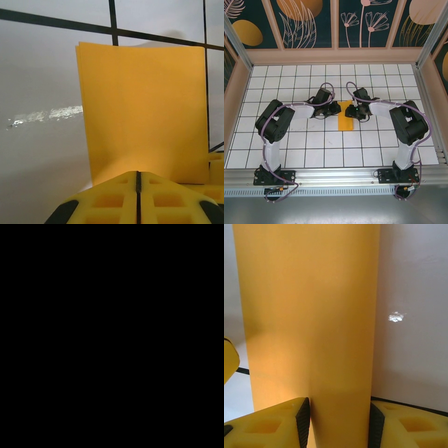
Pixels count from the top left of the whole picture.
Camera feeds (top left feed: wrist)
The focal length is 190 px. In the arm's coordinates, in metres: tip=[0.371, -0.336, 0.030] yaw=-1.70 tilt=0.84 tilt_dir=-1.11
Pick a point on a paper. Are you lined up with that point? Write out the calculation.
Paper: pixel (144, 112)
Spot straight below the gripper: (116, 170)
Gap right in the image ≈ 0.022 m
Gap up in the image ≈ 0.034 m
Image right, in the arm's axes = (cos(yaw), sin(yaw)) = (cos(-1.70), sin(-1.70)) = (-0.129, -0.992)
Image up, in the arm's axes = (-sin(yaw), cos(yaw)) = (0.992, -0.129)
Move = gap right × image right + gap up × image up = 0.022 × (-0.129, -0.992) + 0.034 × (0.992, -0.129) = (0.031, -0.026) m
Target = tip + move = (0.371, -0.336) + (0.031, -0.026) = (0.402, -0.362) m
Length of the move = √(0.031² + (-0.026)²) = 0.040 m
Lined up (within 0.02 m)? 0.040 ≥ 0.02, so no
